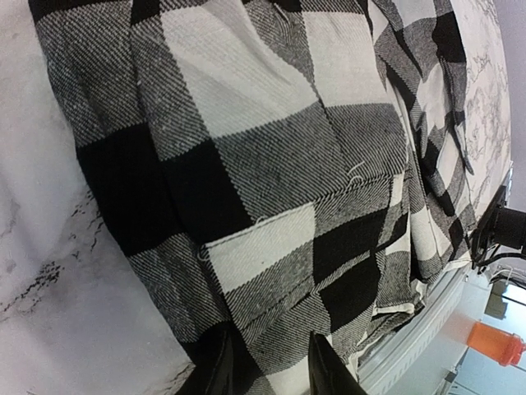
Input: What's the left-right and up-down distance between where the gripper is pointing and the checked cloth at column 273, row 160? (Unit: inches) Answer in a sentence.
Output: Move the gripper 0.0 inches right and 2.5 inches up.
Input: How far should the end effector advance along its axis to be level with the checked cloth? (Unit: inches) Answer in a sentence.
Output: I'd say 0.7 inches.
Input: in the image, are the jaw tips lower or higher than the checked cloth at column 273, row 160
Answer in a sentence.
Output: In the image, the jaw tips appear lower than the checked cloth at column 273, row 160.
